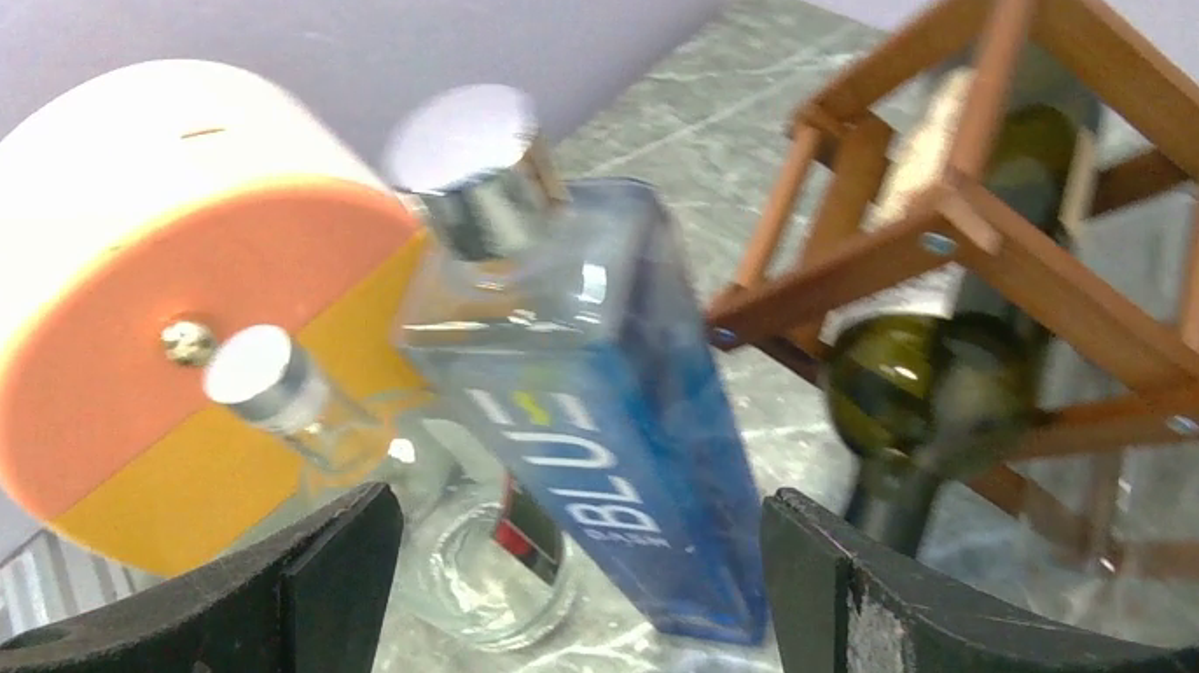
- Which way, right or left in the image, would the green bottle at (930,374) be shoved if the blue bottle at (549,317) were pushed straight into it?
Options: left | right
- right
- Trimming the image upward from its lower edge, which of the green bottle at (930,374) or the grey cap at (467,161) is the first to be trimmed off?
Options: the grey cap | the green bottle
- the green bottle
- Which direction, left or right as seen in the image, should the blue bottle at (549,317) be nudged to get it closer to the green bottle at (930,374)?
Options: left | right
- right
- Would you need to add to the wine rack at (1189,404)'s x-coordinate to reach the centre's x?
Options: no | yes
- no
